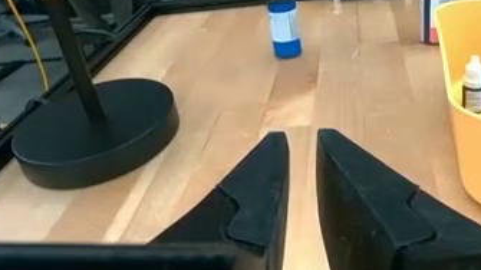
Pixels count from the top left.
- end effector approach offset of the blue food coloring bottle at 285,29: 16.3 in.
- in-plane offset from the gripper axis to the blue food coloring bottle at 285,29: 0.5 in to the right / 3.2 in down.
